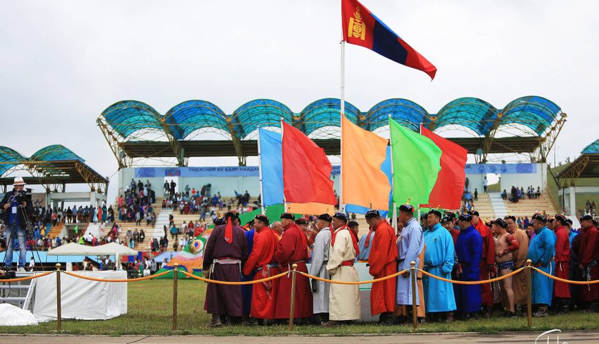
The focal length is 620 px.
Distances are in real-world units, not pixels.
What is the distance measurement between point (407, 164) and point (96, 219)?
115 feet

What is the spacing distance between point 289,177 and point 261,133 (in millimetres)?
2130

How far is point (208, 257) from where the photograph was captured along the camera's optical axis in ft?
36.6

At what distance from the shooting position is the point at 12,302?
11.7 m

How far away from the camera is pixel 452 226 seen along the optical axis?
1194 centimetres

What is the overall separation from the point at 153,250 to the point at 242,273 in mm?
25739

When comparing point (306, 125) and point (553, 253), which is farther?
point (306, 125)

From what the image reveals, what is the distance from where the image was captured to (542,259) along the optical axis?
11.8 meters

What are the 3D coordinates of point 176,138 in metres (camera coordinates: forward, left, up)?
(46.56, 9.21, 2.50)

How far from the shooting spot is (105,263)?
30328mm

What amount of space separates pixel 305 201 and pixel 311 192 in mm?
276

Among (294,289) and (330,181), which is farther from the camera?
(330,181)

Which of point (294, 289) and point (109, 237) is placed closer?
point (294, 289)

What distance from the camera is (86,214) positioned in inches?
1740

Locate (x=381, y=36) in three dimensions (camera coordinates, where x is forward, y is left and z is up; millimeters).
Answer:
(13383, -1757, 2929)

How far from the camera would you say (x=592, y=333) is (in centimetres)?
890

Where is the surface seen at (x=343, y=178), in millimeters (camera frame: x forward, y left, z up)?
(12016, -846, -126)

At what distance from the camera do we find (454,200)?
13750 mm

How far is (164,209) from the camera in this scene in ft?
144

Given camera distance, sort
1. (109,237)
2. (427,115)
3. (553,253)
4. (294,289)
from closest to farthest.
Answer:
(294,289) < (553,253) < (109,237) < (427,115)

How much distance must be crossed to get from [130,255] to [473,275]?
77.0 ft

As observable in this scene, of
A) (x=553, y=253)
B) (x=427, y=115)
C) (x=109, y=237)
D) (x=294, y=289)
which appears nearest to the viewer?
(x=294, y=289)

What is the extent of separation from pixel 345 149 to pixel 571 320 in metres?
5.00
